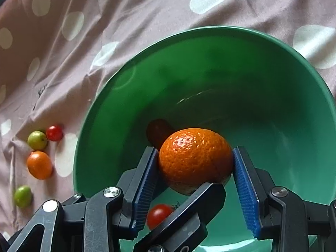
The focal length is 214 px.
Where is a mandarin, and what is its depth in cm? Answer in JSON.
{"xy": [195, 157], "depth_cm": 10.1}
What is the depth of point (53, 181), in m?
0.262
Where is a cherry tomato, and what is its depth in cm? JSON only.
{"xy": [159, 215], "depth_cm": 16.5}
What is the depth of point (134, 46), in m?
0.319
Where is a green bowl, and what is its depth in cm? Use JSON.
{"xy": [319, 102], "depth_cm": 11.9}
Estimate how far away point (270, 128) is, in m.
0.185
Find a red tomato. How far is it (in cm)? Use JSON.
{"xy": [54, 132], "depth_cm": 28.4}
